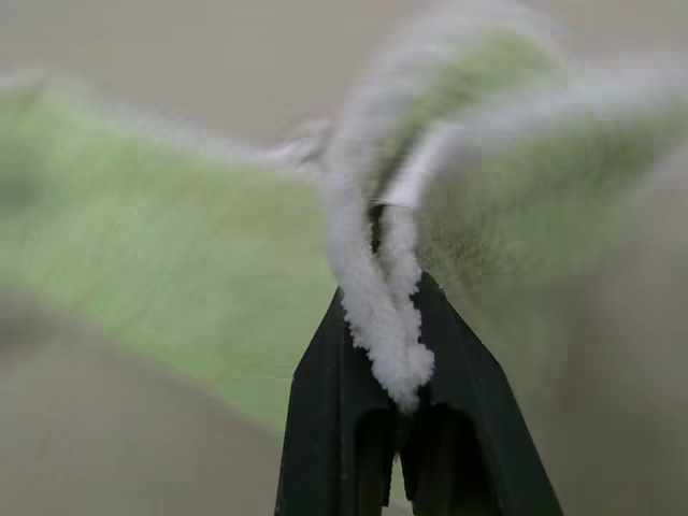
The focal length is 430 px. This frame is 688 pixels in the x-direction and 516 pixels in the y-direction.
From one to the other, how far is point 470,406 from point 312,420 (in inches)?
0.85

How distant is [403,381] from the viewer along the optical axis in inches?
2.41

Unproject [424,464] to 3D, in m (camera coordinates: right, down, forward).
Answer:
(0.013, 0.031, 0.063)

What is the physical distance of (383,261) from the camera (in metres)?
0.07

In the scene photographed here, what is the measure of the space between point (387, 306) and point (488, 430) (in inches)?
0.90

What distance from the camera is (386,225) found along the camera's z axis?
3.01 inches

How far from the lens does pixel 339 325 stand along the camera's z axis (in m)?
0.07

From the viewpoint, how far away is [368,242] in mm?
74

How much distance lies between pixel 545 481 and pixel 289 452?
3.3 cm

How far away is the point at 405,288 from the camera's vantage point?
70 mm

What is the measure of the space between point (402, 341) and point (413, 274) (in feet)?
0.04

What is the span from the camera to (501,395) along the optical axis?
6.0 cm

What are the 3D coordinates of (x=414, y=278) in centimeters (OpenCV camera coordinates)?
(1.3, 0.3, 7.1)

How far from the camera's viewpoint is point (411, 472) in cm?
6.5

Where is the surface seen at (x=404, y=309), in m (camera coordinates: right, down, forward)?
(0.011, 0.008, 0.068)

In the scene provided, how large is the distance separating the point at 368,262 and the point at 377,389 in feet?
0.07

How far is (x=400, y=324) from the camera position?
0.07 metres
